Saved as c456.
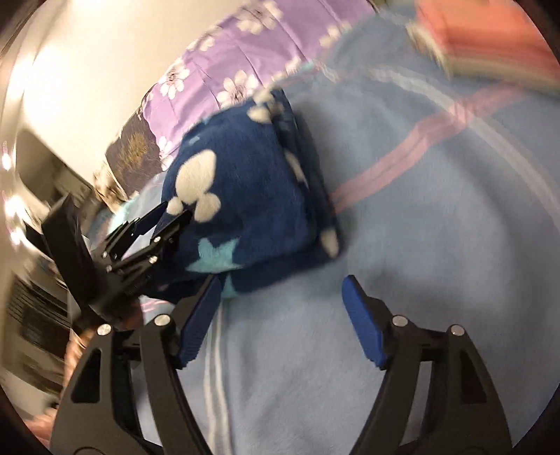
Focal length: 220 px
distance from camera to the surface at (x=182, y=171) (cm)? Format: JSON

{"value_cm": 20.5}

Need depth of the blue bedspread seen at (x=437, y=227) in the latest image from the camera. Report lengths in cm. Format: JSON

{"value_cm": 11.8}

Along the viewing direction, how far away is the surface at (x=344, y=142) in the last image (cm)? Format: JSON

{"value_cm": 21.0}

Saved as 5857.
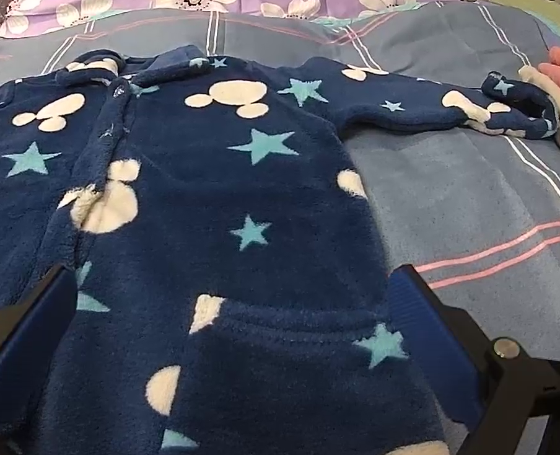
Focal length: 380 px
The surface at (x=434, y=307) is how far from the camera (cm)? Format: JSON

{"value_cm": 9.5}

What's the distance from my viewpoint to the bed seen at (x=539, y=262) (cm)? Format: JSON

{"value_cm": 22.9}

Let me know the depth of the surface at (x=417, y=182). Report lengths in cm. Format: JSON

{"value_cm": 29.1}

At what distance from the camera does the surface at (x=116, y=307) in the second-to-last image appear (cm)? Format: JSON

{"value_cm": 12.7}

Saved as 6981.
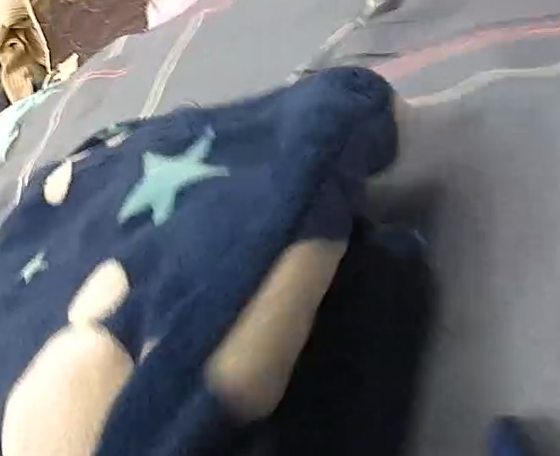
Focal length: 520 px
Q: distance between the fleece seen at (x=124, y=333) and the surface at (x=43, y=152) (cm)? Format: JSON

{"value_cm": 71.8}

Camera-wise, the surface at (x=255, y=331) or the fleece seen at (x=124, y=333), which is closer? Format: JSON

{"value": "surface at (x=255, y=331)"}

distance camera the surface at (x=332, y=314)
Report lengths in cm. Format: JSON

{"value_cm": 15.1}

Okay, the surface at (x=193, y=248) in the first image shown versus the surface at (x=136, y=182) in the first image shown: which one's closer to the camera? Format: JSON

{"value": "surface at (x=193, y=248) in the first image shown"}

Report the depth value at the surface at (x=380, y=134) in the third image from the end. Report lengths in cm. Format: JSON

{"value_cm": 18.0}

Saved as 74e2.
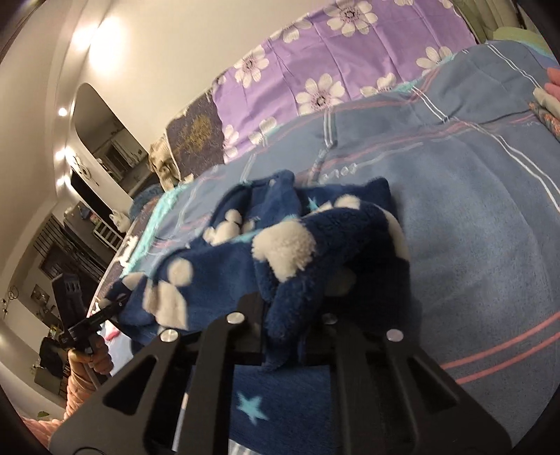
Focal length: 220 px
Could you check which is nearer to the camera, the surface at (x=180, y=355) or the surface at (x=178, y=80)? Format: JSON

{"value": "surface at (x=180, y=355)"}

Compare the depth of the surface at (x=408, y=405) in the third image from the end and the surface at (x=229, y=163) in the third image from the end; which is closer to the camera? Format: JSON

{"value": "surface at (x=408, y=405) in the third image from the end"}

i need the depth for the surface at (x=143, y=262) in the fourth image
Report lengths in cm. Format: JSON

{"value_cm": 69.9}

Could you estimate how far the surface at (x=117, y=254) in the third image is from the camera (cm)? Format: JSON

{"value_cm": 19.7}

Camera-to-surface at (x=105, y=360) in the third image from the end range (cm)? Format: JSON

{"value_cm": 16.9}

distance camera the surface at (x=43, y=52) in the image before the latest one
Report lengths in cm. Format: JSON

{"value_cm": 136.2}

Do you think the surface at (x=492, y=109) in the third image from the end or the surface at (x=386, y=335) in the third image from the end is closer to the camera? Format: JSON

{"value": "surface at (x=386, y=335) in the third image from the end"}

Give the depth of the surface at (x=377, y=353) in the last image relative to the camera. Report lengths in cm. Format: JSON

{"value_cm": 6.2}

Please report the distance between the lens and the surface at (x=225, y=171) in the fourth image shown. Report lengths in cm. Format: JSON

{"value_cm": 84.9}

